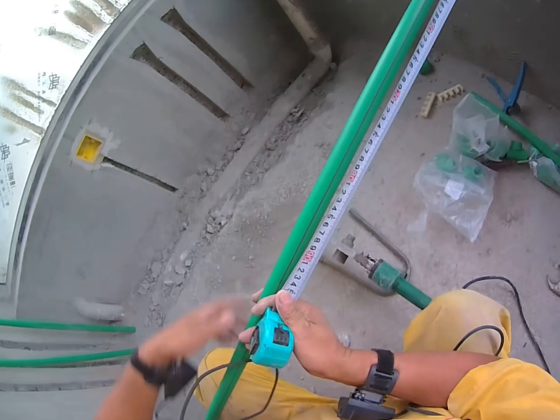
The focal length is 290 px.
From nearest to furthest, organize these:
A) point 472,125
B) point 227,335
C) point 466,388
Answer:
point 466,388 → point 227,335 → point 472,125

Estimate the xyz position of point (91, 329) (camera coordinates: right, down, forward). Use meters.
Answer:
(-0.908, 0.535, 1.038)

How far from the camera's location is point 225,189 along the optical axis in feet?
3.58

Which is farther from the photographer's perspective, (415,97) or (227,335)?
(415,97)

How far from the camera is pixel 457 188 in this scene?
58.6 cm

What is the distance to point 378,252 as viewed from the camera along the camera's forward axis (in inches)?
27.77

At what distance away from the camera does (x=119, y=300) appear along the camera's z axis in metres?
1.15

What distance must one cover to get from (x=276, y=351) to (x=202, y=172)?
97.9 centimetres

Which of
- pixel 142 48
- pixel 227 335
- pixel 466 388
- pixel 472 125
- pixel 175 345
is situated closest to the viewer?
pixel 466 388

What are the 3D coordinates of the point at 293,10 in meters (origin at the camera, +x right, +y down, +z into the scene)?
(0.027, -0.686, 0.799)

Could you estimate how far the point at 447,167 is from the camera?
610 millimetres

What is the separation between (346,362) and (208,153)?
101.8 centimetres

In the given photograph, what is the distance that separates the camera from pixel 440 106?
71.9 cm

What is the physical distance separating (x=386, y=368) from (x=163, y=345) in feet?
0.94

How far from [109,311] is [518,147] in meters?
1.62

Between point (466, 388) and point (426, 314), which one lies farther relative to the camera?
point (426, 314)

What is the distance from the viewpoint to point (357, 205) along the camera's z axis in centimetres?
77.3

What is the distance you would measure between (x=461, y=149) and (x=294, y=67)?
823 millimetres

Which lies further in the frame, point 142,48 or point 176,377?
point 142,48

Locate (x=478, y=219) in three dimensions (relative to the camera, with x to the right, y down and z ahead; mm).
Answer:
(466, 15, 554)

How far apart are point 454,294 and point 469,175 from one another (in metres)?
0.37

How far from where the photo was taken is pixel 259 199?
3.093 feet

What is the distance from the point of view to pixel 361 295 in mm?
705
